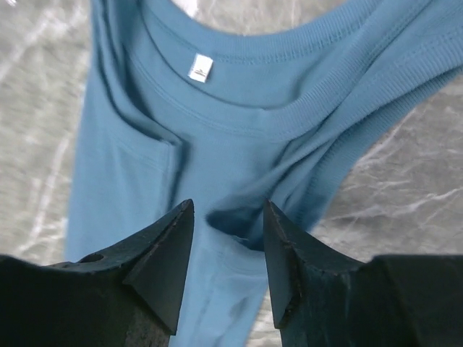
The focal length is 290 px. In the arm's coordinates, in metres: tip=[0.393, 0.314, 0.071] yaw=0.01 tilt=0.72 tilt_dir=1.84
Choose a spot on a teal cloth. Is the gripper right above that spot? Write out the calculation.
Teal cloth: at (291, 104)
Going straight down, the gripper lands at: (246, 186)
Error right in the image: about 0.030 m
Error up in the image: about 0.055 m
Image right, in the arm's axes = (cos(yaw), sin(yaw)) = (cos(0.01), sin(0.01)) = (1.000, 0.010)
Image up, in the arm's axes = (-sin(yaw), cos(yaw)) = (-0.010, 1.000)
Move = error right * image right + error up * image up = 0.030 * (1.000, 0.010) + 0.055 * (-0.010, 1.000) = (0.029, 0.055) m
New position = tip + move = (0.393, 0.314) + (0.029, 0.055) = (0.422, 0.369) m
Length of the move = sqrt(0.029^2 + 0.055^2) = 0.062 m
Lined up (within 0.02 m)? 0.062 >= 0.02, so no
